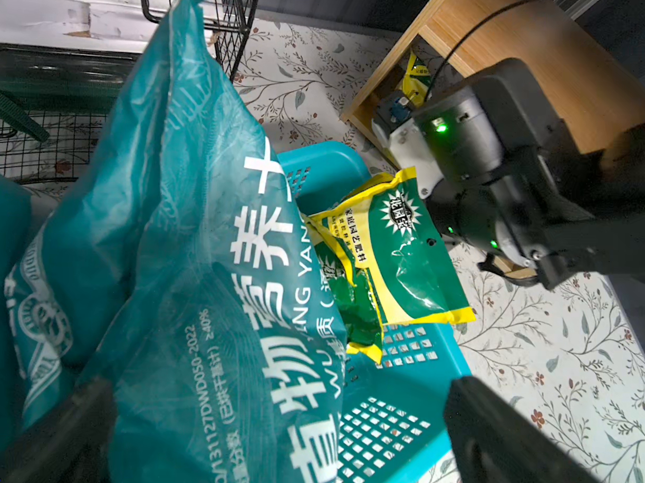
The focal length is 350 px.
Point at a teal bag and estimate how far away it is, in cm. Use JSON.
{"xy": [165, 217], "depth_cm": 12.5}
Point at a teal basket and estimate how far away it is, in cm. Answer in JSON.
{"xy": [393, 435], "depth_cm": 29.6}
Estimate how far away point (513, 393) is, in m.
0.432
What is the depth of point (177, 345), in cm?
13.8
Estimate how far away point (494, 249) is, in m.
0.246
